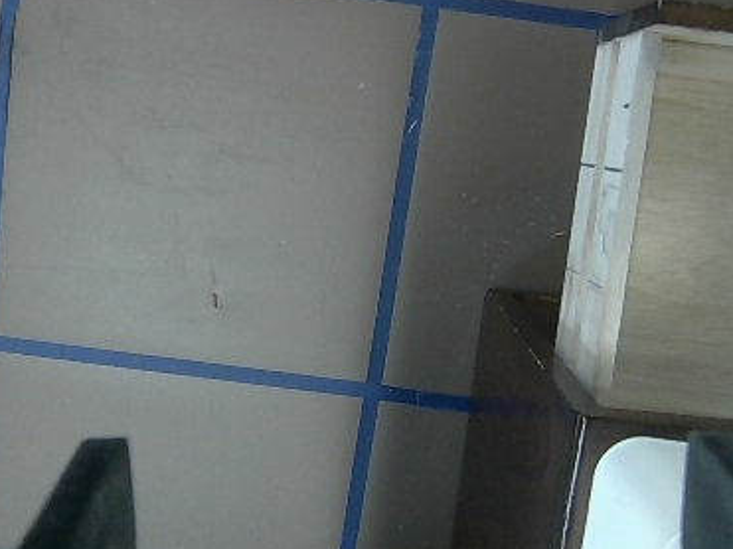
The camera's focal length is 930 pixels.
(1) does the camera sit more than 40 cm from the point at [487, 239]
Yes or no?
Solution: Yes.
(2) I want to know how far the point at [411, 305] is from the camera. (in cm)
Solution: 55.9
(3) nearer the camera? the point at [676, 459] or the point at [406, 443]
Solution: point at [676, 459]
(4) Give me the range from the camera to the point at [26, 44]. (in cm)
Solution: 52.1
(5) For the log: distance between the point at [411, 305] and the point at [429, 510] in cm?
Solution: 13.2
